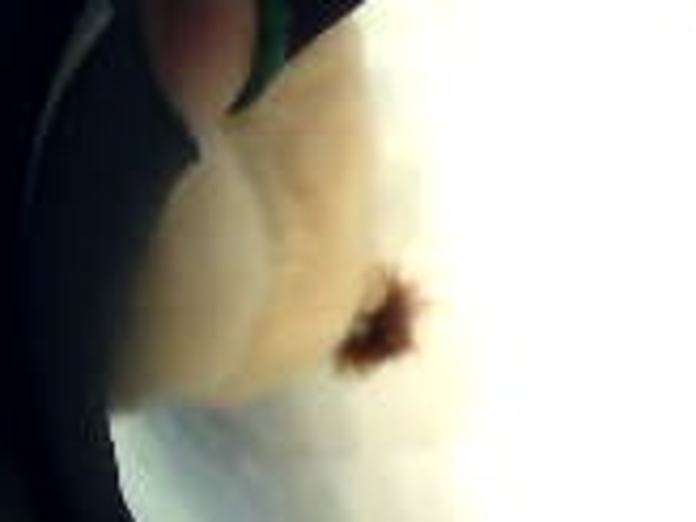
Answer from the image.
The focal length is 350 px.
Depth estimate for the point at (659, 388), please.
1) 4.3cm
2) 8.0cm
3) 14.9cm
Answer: 2
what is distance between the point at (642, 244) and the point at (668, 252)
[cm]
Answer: 1.1cm
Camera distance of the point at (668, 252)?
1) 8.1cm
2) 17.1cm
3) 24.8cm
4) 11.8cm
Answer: 1
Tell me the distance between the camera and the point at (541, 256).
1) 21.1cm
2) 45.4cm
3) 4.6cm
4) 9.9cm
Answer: 4
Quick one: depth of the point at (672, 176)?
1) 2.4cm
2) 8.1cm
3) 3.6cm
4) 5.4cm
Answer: 2
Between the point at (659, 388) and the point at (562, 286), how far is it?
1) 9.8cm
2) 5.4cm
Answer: 2
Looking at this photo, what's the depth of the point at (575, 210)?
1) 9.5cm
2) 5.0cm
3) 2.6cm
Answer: 1
